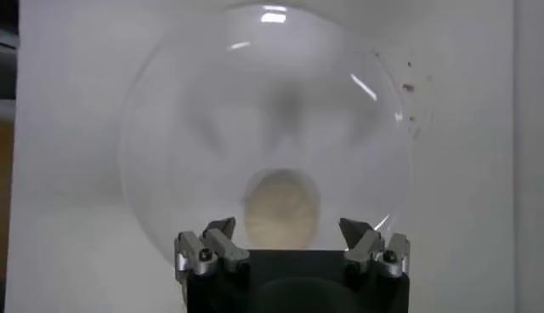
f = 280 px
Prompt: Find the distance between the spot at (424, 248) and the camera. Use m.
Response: 0.346 metres

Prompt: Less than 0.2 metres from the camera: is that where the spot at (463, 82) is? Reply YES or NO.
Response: NO

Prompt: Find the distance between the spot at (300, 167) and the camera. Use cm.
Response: 32.5 centimetres

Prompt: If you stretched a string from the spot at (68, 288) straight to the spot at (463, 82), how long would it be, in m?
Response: 0.523 metres

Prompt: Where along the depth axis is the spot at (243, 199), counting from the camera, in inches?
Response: 12.5 inches

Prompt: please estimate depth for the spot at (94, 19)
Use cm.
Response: 30.4 centimetres

